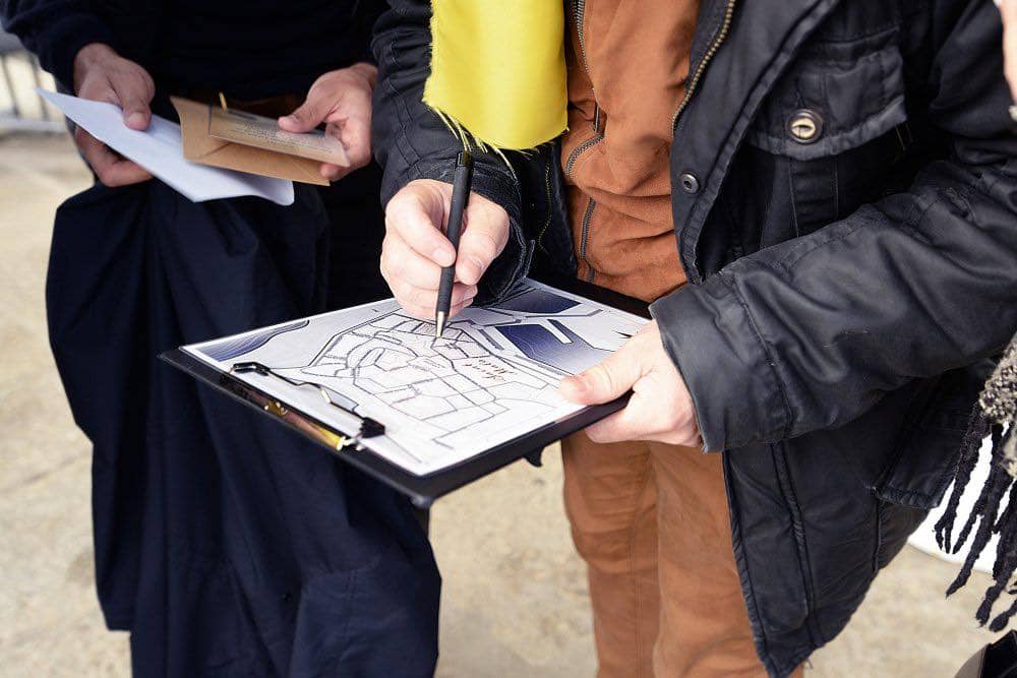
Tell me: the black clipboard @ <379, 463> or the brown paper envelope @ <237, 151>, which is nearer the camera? black clipboard
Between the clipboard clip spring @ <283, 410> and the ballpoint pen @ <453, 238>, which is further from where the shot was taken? ballpoint pen
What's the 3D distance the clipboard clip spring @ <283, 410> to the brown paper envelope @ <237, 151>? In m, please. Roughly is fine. 0.35
